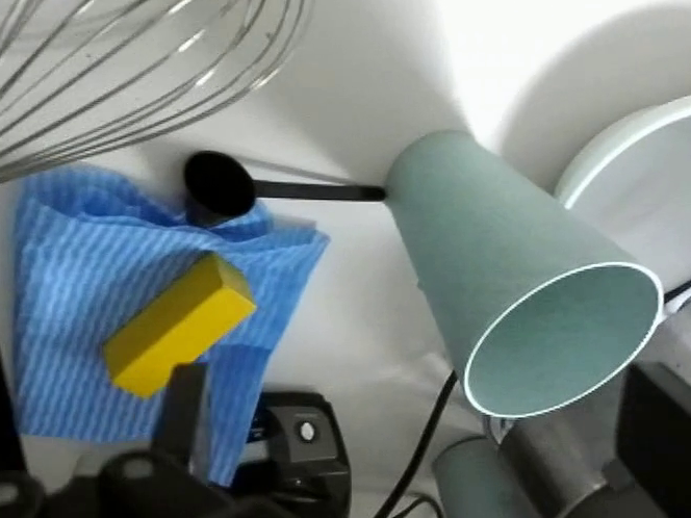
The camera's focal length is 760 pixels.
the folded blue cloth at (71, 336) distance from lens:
38.0 centimeters
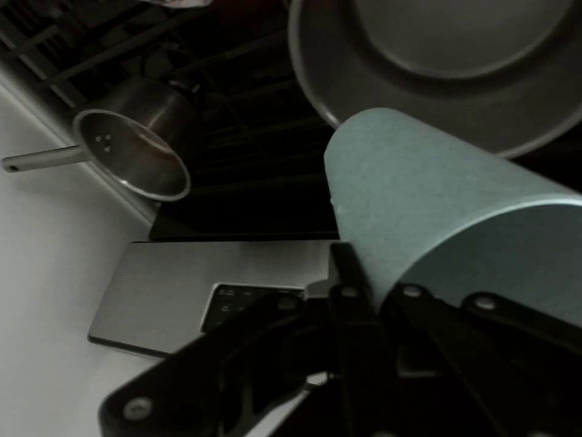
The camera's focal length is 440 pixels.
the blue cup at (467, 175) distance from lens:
14.4 centimeters
